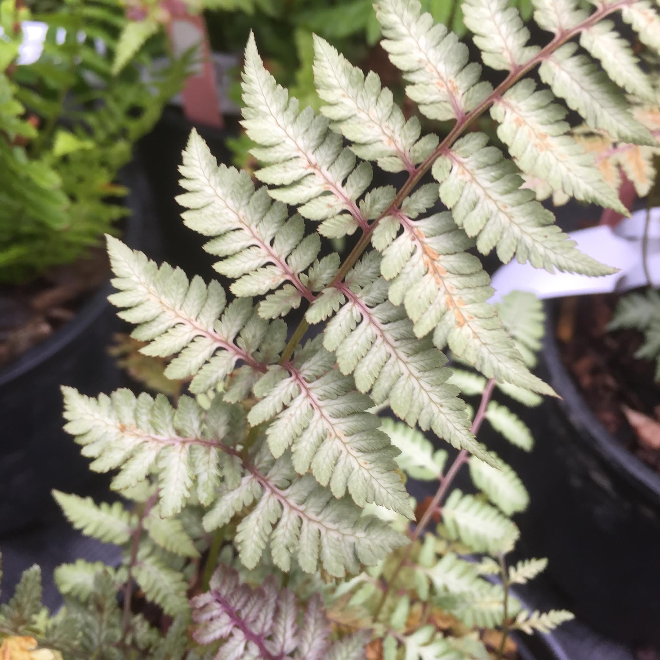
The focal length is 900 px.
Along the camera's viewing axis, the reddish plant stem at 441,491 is 37.2 cm out.
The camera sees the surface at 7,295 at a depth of 49.0 cm.
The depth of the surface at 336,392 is 28.8 cm.
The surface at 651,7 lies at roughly 25.6 cm from the camera.
